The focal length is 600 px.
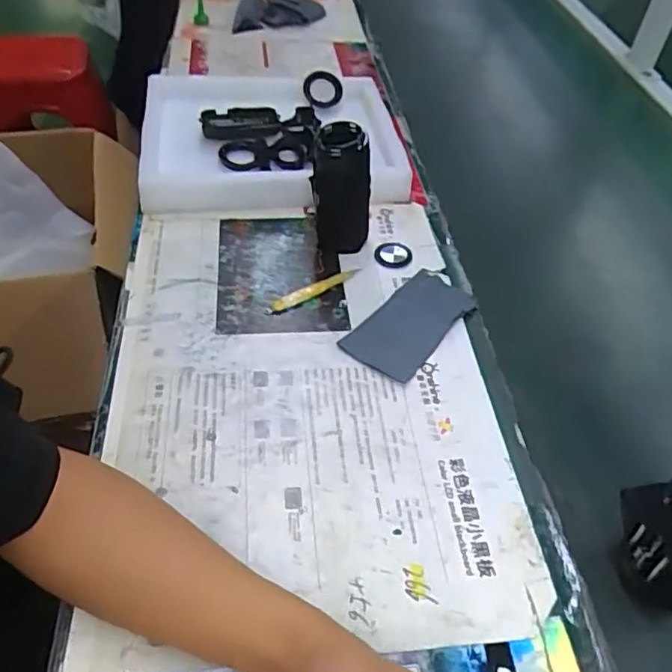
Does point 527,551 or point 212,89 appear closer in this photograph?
point 527,551

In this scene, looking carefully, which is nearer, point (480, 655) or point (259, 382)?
point (480, 655)

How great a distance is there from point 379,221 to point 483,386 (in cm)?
29.0

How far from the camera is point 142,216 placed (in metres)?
0.757

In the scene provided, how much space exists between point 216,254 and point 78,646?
1.441ft

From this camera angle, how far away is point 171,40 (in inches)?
44.67

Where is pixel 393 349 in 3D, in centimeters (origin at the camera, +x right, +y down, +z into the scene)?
(6.1, 1.4, 62.9)

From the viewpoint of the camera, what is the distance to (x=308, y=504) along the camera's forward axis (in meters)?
0.511

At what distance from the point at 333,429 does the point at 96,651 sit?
257 mm

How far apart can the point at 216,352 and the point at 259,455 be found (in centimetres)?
13.6

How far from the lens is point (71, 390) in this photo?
788mm

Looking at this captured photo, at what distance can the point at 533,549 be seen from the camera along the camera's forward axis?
1.623ft

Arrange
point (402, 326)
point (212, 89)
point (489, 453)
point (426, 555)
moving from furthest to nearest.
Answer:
point (212, 89) > point (402, 326) > point (489, 453) > point (426, 555)

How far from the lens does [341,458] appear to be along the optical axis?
54.5cm

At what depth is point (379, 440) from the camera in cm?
55.9

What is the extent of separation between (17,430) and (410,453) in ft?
1.070

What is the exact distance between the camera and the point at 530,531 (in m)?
0.505

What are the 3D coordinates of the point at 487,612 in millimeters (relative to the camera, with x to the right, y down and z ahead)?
(116, 212, 458)

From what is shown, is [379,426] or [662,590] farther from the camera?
[379,426]

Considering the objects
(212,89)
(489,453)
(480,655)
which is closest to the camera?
(480,655)

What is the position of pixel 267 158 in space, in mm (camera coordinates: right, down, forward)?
(-96, -250, 841)

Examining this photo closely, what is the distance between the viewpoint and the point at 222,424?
1.849 ft

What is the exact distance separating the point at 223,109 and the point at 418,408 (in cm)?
54.8
